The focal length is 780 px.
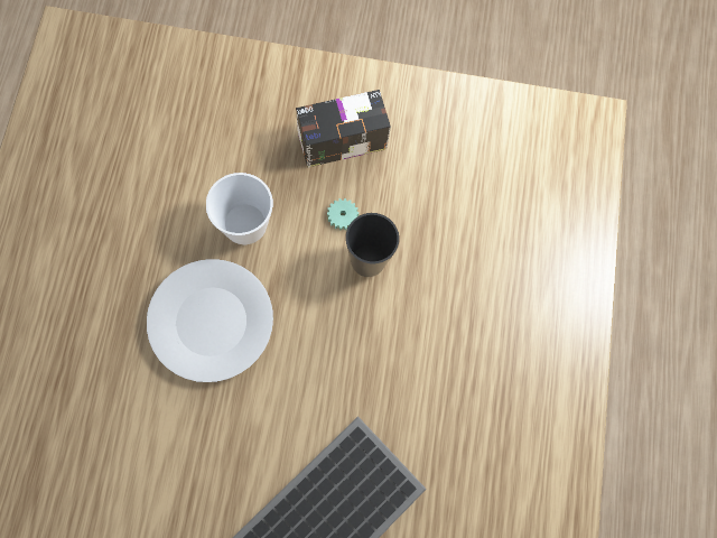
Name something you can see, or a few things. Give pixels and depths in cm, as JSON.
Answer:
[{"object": "plate", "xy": [210, 321], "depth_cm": 108.2}, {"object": "gear", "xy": [342, 209], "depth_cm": 113.0}, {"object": "cup", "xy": [240, 207], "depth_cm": 113.0}]

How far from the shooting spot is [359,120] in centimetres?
109.7

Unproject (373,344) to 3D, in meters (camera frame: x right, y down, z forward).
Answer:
(0.021, 0.105, 1.087)

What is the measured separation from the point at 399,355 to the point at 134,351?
1.190 feet

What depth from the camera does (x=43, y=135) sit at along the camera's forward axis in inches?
45.37

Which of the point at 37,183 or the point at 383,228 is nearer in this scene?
the point at 383,228

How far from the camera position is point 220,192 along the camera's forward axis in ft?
3.524

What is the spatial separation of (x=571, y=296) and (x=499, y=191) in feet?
0.614

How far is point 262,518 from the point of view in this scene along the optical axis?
3.291 feet

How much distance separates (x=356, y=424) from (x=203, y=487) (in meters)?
0.217

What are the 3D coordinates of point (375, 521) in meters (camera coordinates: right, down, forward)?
(0.022, 0.325, 1.005)

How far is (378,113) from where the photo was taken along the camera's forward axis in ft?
3.614

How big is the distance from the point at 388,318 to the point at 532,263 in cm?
22.6

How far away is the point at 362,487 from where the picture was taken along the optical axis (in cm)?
101.7

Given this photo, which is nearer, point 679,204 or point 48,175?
point 48,175

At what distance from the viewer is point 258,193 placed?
3.577ft

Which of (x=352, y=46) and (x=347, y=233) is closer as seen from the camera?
(x=347, y=233)

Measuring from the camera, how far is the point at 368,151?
115.9 cm
